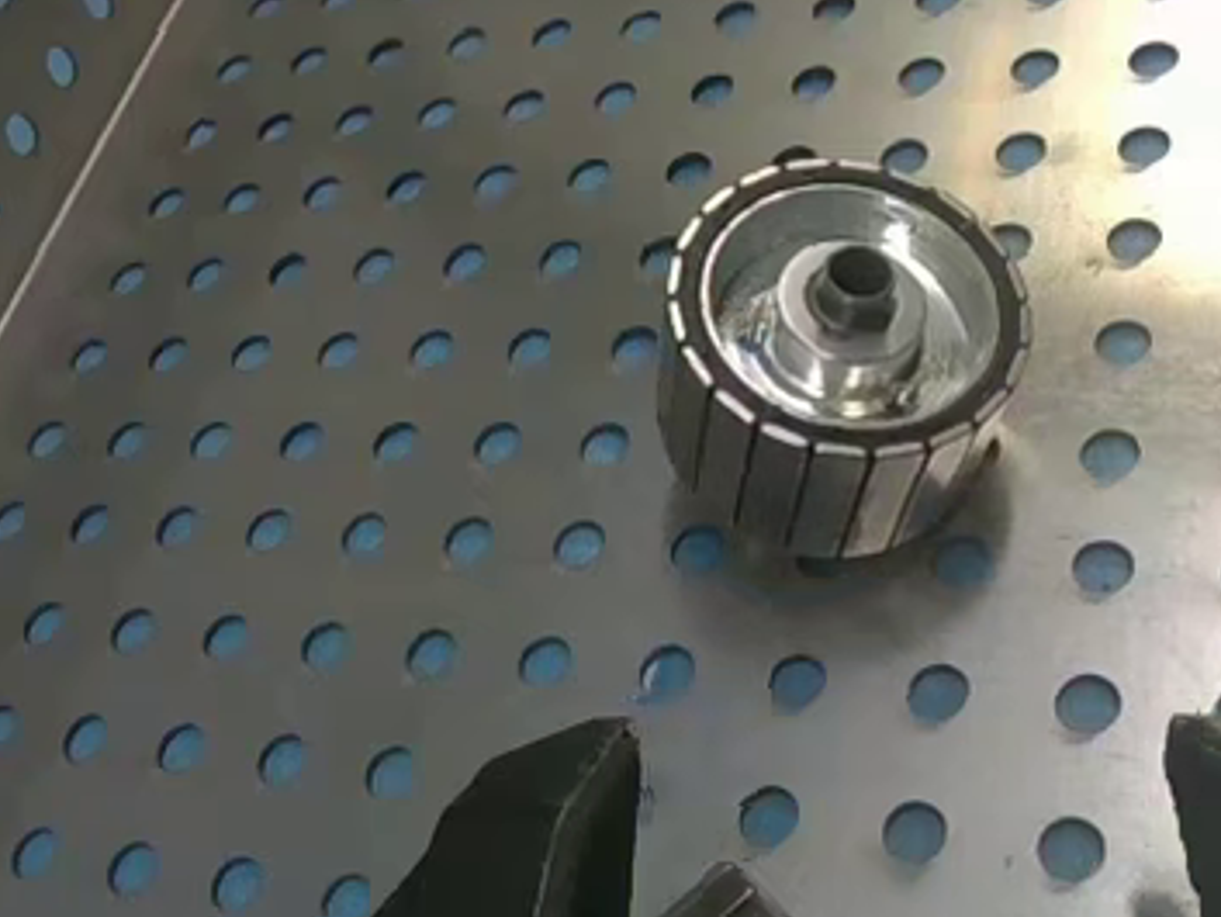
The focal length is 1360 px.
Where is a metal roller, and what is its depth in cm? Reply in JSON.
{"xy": [845, 309], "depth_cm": 12.1}
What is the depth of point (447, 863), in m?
0.087
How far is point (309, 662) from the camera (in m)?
0.151
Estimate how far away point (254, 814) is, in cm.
14.2
